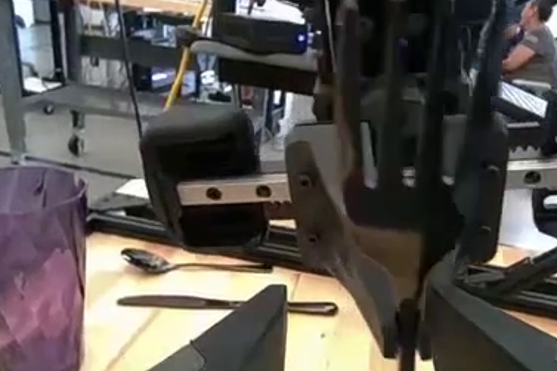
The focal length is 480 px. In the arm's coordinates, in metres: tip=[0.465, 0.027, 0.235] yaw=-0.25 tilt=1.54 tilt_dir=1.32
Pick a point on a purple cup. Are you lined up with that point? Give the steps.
Purple cup: at (15, 274)
Spot straight below the gripper: below the image
Offset right in the image ≈ -0.205 m
Offset up in the image ≈ 0.191 m
Image right, in the arm's axes = (cos(yaw), sin(yaw)) = (cos(-0.25), sin(-0.25)) = (0.969, -0.247)
Image up, in the arm's axes = (-sin(yaw), cos(yaw)) = (0.247, 0.969)
Move = offset right · image right + offset up · image up = -0.205 · (0.969, -0.247) + 0.191 · (0.247, 0.969) = (-0.151, 0.236) m
New position = tip + move = (0.465, 0.027) + (-0.151, 0.236) = (0.314, 0.263) m
Distance to move = √((-0.151)² + 0.236²) = 0.280 m
Lined up (within 0.02 m)? 0.280 ≥ 0.02, so no
